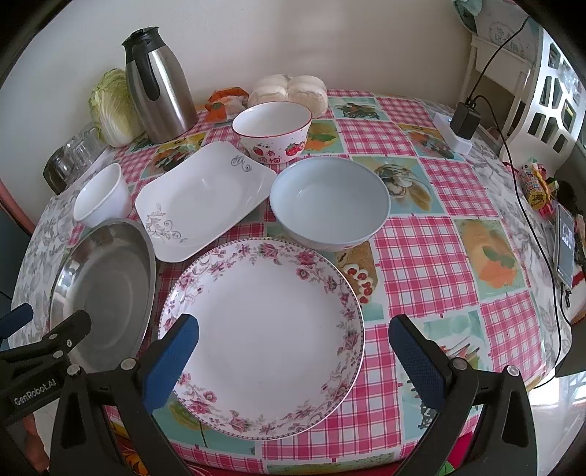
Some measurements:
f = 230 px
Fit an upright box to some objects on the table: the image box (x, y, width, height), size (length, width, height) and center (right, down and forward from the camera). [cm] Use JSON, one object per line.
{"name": "small white bowl", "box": [270, 156, 121, 96], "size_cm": [11.2, 10.9, 5.5], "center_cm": [3.8, -3.1, 22.8]}

